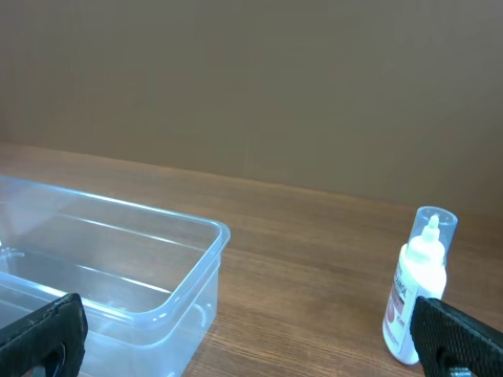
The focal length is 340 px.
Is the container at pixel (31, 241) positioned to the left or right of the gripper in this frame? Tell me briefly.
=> The container at pixel (31, 241)? left.
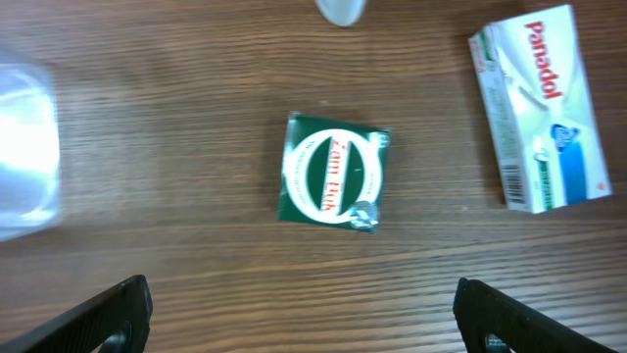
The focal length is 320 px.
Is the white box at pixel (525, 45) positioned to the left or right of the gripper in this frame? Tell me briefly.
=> The white box? right.
